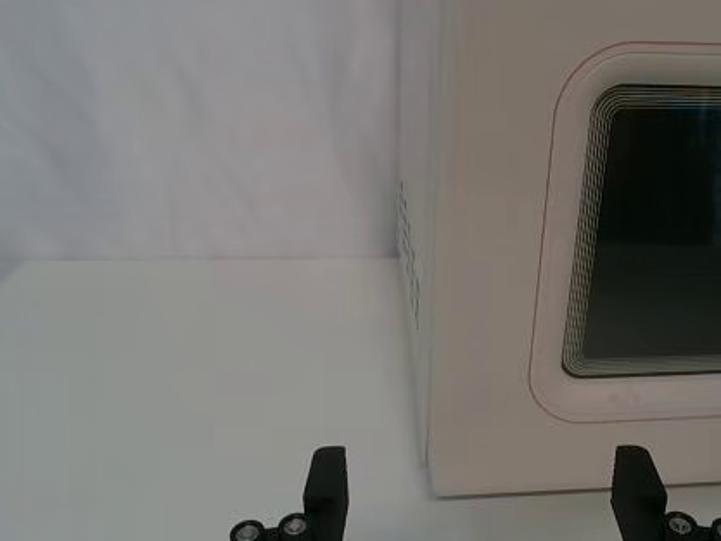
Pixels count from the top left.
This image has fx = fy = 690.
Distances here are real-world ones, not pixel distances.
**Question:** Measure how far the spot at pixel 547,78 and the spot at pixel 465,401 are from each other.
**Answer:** 13.8 centimetres.

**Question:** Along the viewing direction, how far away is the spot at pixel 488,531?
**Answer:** 31.6 centimetres.

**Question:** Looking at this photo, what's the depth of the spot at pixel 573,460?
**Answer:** 30.7 centimetres.

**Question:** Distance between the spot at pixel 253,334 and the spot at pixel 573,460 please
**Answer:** 24.9 centimetres.

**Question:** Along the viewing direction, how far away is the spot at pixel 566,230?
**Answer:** 25.5 centimetres.

